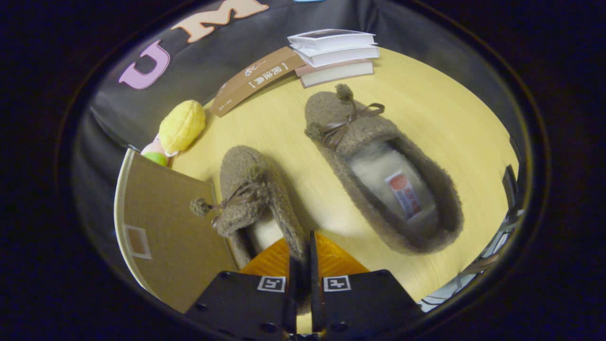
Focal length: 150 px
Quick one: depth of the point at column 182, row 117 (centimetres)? 27.0
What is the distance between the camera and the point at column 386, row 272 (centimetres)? 6.1
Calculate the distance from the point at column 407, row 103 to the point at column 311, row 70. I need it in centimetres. 20.9
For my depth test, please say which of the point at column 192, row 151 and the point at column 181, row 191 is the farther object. point at column 192, row 151
